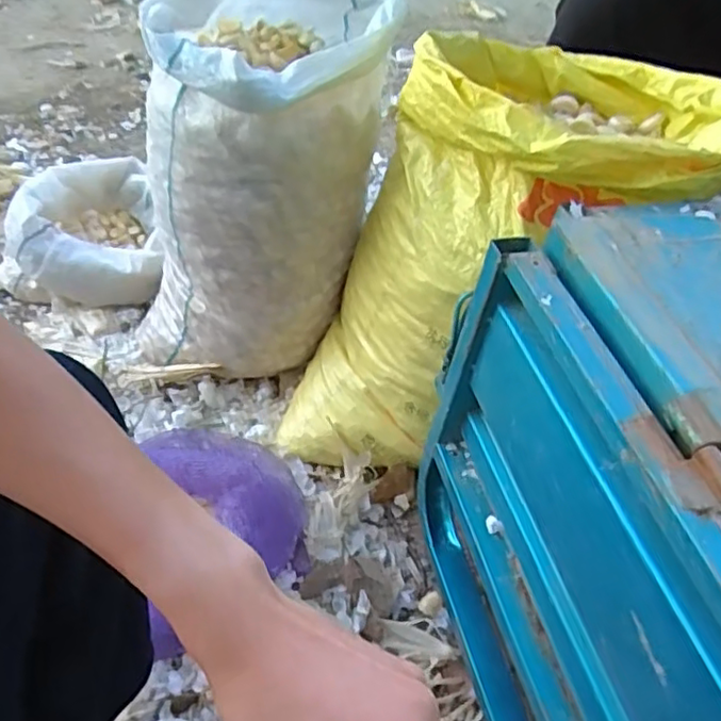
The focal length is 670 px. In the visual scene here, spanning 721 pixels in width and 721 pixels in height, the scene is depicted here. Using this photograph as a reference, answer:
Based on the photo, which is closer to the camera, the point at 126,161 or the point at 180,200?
the point at 180,200

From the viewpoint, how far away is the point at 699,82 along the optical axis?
2.818ft

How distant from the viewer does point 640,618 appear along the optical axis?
469mm

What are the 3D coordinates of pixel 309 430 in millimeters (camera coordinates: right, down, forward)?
(-75, 102, 958)

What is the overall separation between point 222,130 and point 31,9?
4.769 ft

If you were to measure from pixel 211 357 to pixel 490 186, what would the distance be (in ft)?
1.60

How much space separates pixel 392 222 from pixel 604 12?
0.66 m

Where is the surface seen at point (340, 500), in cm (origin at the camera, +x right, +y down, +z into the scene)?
(-2.9, 19.3, 91.2)

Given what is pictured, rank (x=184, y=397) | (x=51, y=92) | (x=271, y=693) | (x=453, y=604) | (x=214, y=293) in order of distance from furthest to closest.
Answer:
(x=51, y=92) > (x=184, y=397) > (x=214, y=293) > (x=453, y=604) > (x=271, y=693)

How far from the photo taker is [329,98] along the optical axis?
780 mm

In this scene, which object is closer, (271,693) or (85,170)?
(271,693)

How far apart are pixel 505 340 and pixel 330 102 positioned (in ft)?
1.19

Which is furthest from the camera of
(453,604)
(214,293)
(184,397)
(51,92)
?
(51,92)

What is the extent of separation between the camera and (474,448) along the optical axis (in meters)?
0.74

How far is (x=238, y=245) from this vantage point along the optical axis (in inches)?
33.81

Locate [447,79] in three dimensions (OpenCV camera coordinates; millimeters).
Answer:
(88, -287, 708)

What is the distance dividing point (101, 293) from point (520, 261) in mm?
754

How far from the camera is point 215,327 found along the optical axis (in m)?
0.97

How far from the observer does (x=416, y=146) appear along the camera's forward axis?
786mm

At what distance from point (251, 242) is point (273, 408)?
29.1 cm

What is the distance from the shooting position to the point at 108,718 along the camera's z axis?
51.1 centimetres

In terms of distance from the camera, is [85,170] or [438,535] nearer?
[438,535]

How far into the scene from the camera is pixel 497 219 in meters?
0.75
